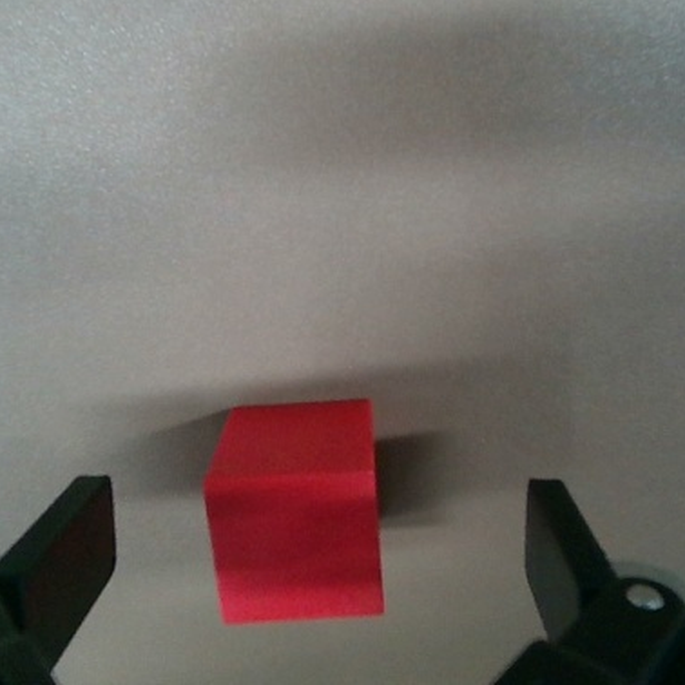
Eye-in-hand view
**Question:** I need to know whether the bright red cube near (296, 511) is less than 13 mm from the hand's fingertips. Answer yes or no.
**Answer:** No

